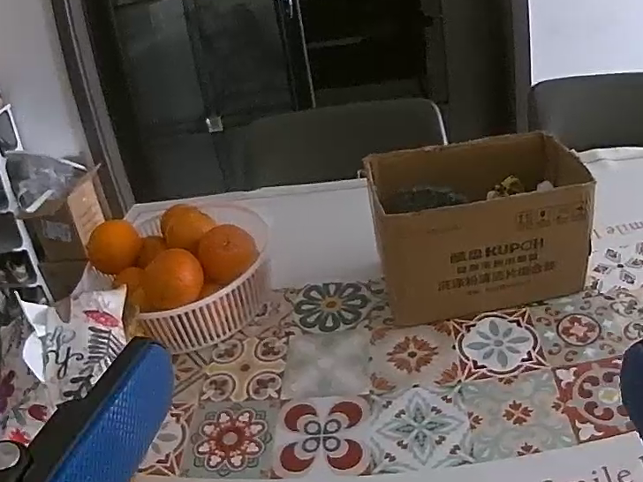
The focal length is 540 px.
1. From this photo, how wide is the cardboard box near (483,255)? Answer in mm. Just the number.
233
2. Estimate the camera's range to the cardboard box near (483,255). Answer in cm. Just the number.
56.6
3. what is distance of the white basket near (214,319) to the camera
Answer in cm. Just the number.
58.0
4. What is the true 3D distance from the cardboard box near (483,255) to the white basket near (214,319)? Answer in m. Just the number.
0.309
